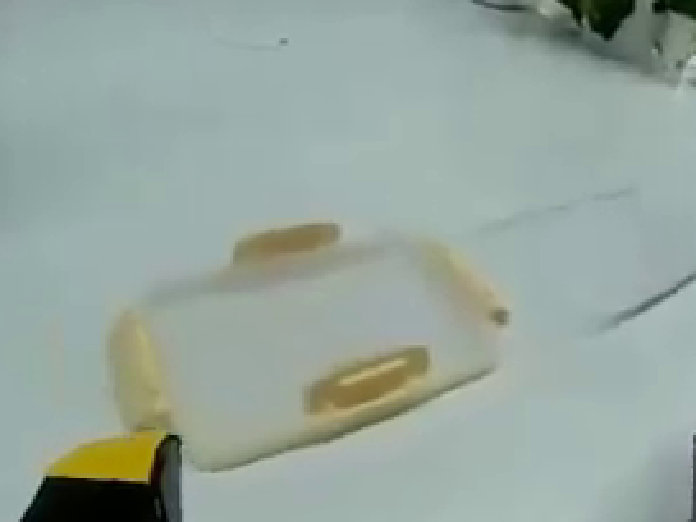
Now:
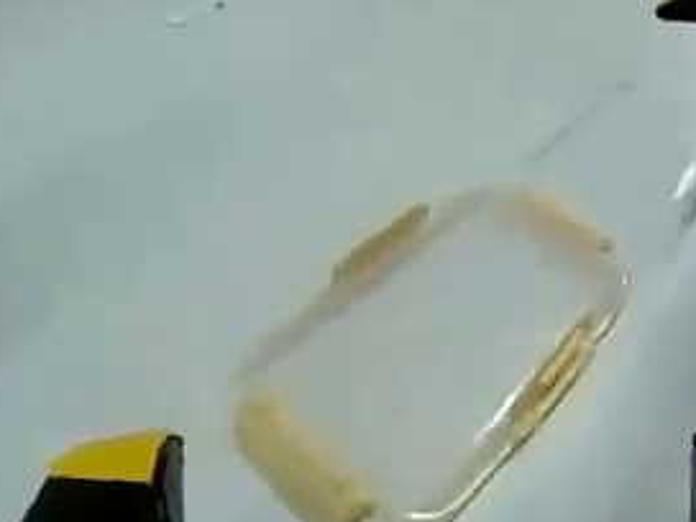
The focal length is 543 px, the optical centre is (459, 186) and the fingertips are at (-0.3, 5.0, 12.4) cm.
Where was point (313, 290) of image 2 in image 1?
[217, 266]
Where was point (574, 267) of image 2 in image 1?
[453, 318]
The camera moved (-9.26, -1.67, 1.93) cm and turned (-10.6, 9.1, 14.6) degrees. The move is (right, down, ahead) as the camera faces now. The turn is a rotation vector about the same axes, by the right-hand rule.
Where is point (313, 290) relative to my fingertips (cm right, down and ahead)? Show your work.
In image 1: (217, 266)
Lens distortion: noticeable, but triangulation still works here
Without the rotation = (217, 266) rotated by (10.6, -9.1, -14.6) degrees = (130, 242)
Parallax in x = 130 - 313 = -183 px
Pixels from centre = 130 - 459 = -329 px
Depth = (focal length × move right - pixels from centre × move ahead) / parallax = (543 × (-9.26) - (-329) × 1.93) / (-183) = (-5028.18 - (-634.97)) / (-183) = -4393.21 / (-183) = 24.0 cm
Right of the camera ≈ -6.7 cm
Down from the camera ≈ 4.8 cm
Offset = (right, down, depth) - fingertips = (-6.7, 4.8, 24.0) - (-0.3, 5.0, 12.4) = (-6.4, -0.2, 11.6) cm
Between the fingers? no
